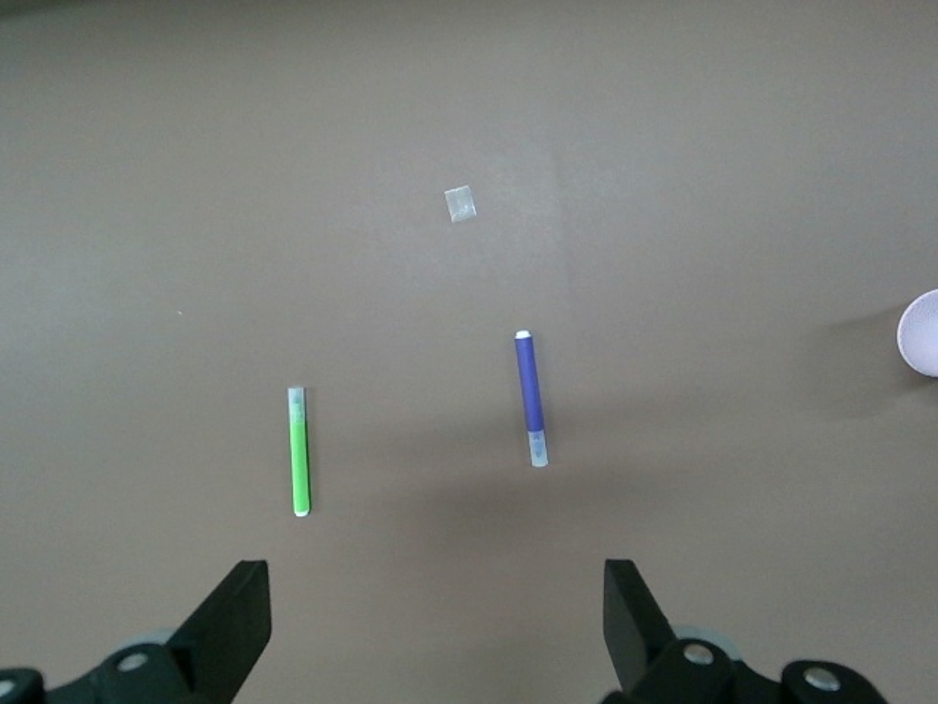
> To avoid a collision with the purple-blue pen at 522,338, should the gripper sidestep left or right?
left
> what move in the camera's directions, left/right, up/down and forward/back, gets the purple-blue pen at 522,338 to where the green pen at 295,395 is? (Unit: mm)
left by 225 mm, down by 56 mm and forward by 28 mm
